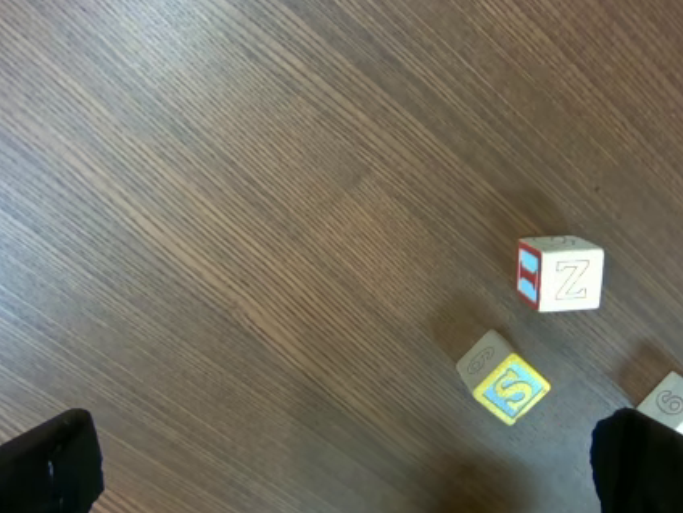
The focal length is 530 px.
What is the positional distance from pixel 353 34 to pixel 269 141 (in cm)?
6.2

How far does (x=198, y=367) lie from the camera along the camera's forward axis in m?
0.273

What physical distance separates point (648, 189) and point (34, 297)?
314 mm

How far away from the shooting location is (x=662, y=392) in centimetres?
28.2

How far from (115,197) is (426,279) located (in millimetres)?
157

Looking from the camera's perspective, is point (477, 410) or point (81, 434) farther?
point (477, 410)

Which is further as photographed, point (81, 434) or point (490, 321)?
point (490, 321)

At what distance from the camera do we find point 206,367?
273mm

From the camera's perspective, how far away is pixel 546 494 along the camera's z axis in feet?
1.003

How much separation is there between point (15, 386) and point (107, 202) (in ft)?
0.358

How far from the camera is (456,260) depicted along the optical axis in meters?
0.268

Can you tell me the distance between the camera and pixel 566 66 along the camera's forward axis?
0.813ft

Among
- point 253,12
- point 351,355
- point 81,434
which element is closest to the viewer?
point 81,434

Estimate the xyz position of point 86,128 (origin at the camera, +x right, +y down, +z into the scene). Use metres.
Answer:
(-0.117, -0.059, 0.242)

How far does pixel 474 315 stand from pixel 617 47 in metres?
0.149

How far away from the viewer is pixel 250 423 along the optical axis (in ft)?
0.928

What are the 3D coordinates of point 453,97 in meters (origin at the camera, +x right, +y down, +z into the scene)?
(0.054, -0.076, 0.248)

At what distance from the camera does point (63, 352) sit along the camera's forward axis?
0.877ft

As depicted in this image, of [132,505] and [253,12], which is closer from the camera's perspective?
[253,12]

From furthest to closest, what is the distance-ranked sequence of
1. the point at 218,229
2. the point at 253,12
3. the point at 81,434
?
the point at 218,229 → the point at 253,12 → the point at 81,434

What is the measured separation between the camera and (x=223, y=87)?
24.1 cm

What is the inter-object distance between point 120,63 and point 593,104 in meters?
0.225

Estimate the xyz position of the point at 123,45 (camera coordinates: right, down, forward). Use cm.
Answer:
(-9.7, -9.4, 23.5)
